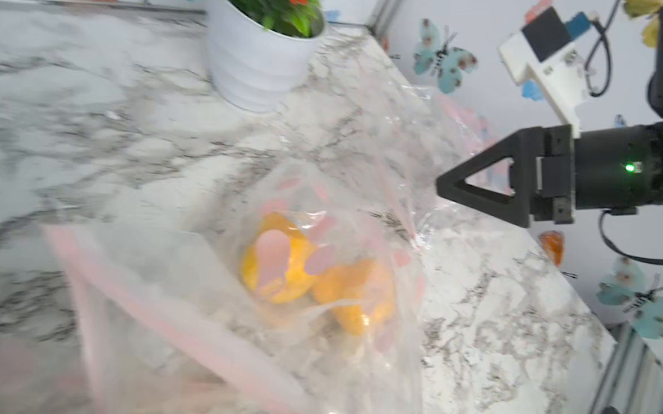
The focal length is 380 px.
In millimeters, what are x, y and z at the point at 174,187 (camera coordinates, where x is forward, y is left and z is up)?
(384, 150, 16)

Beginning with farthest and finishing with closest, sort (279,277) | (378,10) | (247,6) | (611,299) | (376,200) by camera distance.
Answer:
1. (378,10)
2. (611,299)
3. (376,200)
4. (247,6)
5. (279,277)

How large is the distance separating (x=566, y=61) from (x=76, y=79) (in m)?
0.441

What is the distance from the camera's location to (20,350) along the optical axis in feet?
0.872

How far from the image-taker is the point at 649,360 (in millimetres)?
572

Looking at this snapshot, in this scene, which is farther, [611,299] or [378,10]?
[378,10]

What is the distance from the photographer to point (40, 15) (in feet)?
1.422

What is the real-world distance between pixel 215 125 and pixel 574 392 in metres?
0.551

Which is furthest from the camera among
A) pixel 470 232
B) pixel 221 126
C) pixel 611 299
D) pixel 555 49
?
pixel 611 299

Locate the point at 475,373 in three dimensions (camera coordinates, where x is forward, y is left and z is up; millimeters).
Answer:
(409, -166, -179)

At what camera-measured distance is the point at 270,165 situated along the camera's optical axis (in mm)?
454

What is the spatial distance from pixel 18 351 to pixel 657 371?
0.821m

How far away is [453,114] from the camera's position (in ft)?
2.353

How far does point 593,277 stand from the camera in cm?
63.3

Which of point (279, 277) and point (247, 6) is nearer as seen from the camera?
point (279, 277)

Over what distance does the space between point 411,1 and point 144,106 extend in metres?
0.551

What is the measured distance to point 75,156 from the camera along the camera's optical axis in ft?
1.186

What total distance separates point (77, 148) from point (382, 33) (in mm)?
616

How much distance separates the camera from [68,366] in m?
0.271

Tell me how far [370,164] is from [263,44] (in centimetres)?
21.1

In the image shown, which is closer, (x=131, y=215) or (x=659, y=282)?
(x=131, y=215)

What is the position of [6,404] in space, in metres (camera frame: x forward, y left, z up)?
(0.248, 0.201, -0.116)

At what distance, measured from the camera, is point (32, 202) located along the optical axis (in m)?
0.324
